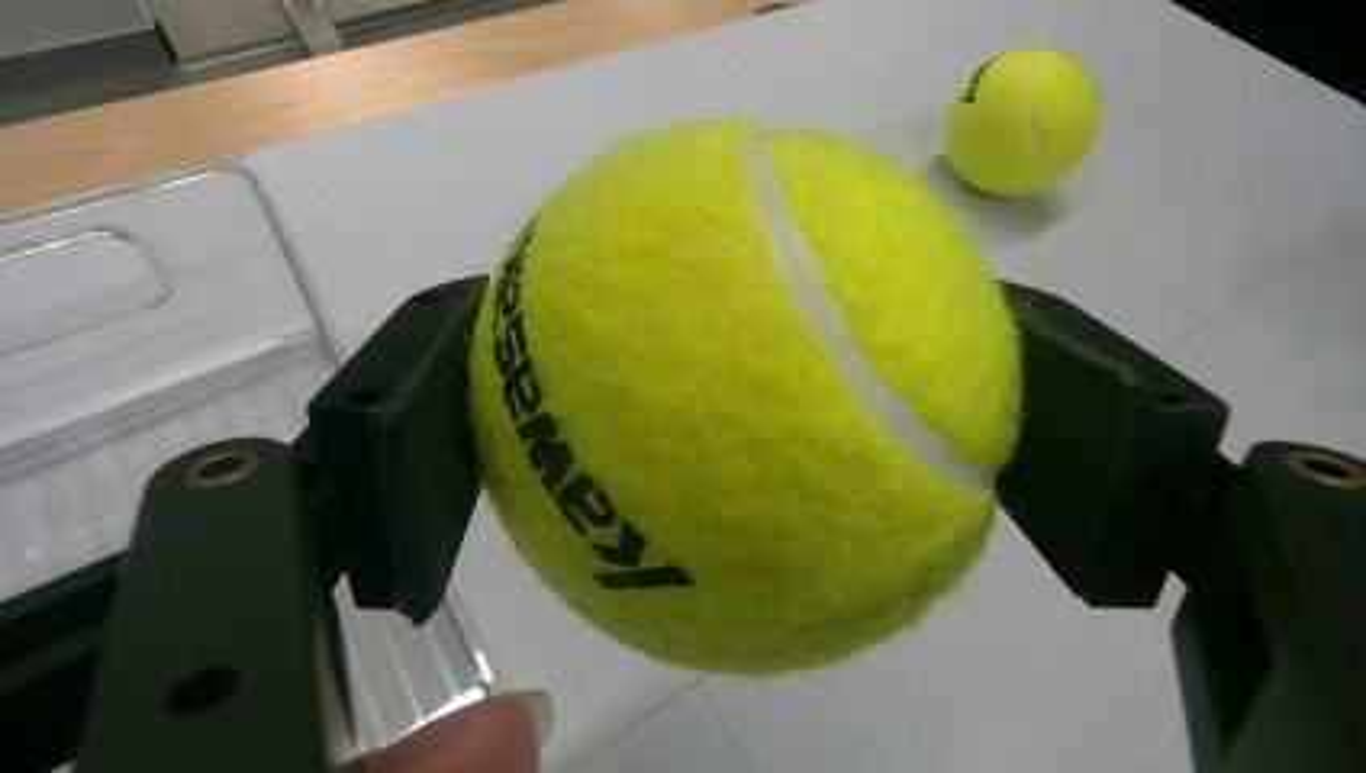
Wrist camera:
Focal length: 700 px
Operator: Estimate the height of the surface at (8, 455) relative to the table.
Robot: 0 millimeters.
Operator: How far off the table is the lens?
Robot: 215 millimeters.
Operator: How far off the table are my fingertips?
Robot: 131 millimeters.
